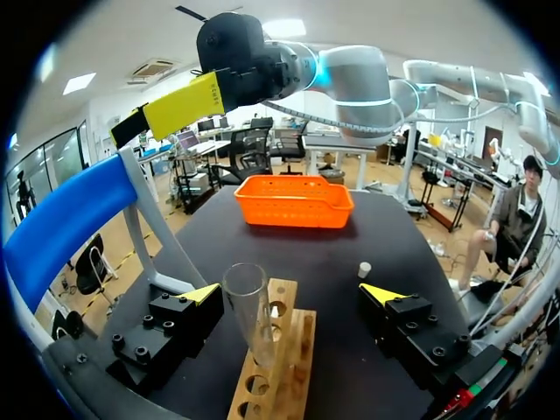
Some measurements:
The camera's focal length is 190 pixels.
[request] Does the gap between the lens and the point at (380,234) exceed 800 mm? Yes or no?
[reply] No
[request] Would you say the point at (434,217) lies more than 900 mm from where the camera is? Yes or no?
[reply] Yes
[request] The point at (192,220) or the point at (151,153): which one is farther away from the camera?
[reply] The point at (151,153)
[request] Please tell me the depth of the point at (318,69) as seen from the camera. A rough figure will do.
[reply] 217 mm
